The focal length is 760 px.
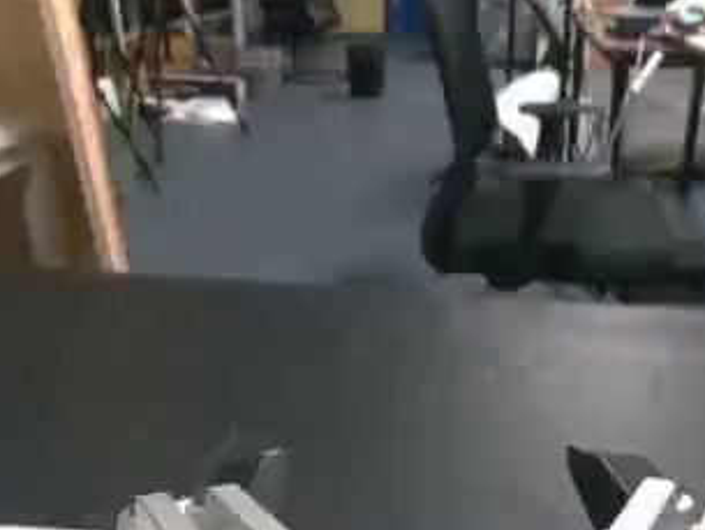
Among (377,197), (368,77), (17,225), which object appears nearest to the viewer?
(17,225)

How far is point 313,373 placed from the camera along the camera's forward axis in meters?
0.486

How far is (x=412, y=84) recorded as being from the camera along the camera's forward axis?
5.718 metres

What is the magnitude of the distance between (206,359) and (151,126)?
402.9 cm

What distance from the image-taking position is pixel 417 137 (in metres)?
4.377

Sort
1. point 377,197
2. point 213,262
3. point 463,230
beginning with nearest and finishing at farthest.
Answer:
point 463,230, point 213,262, point 377,197

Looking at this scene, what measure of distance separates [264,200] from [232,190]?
0.204m

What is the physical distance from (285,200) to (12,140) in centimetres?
230.6

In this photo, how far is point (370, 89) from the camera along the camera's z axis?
5.398 meters

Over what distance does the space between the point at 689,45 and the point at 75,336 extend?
1.848 meters

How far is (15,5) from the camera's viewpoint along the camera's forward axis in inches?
56.96

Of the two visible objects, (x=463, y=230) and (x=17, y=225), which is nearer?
(x=17, y=225)

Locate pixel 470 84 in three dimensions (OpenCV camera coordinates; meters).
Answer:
(0.253, -0.384, 1.604)

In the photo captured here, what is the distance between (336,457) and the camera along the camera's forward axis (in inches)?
16.00

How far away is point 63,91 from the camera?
1089mm

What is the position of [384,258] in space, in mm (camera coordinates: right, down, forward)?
(125, -25, 2838)

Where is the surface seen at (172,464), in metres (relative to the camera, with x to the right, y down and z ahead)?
(-0.096, 0.107, 0.408)

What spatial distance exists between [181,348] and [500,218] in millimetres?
1116

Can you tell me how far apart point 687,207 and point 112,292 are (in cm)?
308.7

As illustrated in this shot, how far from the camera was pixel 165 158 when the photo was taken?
411.6cm

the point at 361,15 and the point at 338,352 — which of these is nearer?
the point at 338,352

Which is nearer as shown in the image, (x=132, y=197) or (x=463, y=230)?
(x=463, y=230)

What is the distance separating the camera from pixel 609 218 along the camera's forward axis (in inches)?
64.66
